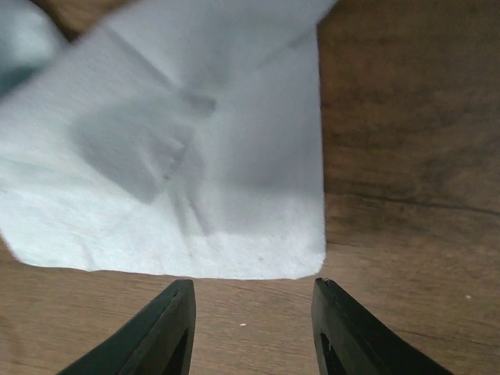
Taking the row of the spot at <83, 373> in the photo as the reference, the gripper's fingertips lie above it.
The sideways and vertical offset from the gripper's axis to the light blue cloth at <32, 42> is 64 millimeters to the left and 73 millimeters up.
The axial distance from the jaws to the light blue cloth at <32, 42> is 24 millimeters.
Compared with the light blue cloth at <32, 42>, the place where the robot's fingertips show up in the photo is lower.
